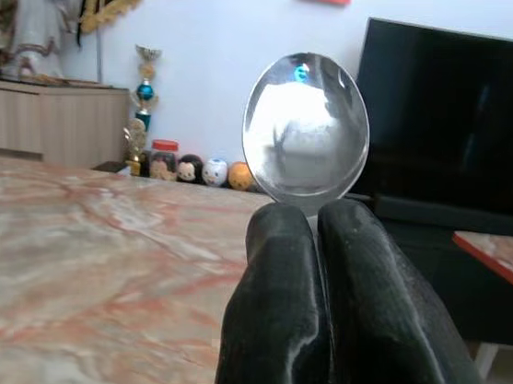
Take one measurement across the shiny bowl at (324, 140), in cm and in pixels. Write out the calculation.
Actual size ≈ 4.2 cm
Opposite edges: (248, 102), (366, 161)
Size in pixels = √((366 − 248)² + (161 − 102)²) = 132 px
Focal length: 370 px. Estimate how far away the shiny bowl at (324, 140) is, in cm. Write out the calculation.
Distance = focal length × actual size ÷ size in pixels = 370 × 4.2 ÷ 132 = 11.8 cm
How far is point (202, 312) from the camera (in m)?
0.388
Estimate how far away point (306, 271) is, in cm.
6.5
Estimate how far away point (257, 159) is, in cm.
11.8
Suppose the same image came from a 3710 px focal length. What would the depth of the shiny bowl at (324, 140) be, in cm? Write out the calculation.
Distance = focal length × actual size ÷ size in pixels = 3710 × 4.2 ÷ 132 = 118.0 cm
